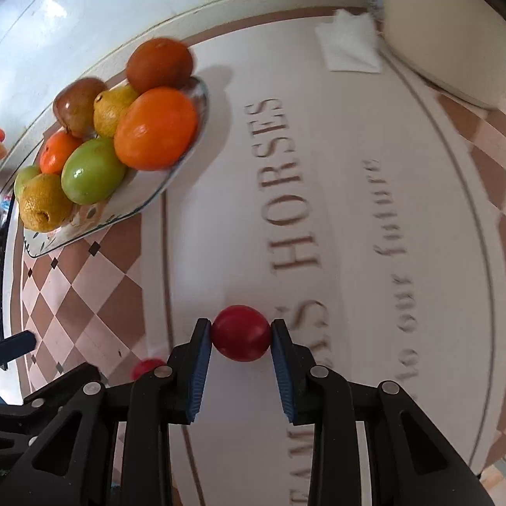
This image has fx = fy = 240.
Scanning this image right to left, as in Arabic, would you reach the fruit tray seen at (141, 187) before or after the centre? After.
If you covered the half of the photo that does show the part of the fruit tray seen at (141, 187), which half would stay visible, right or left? Right.
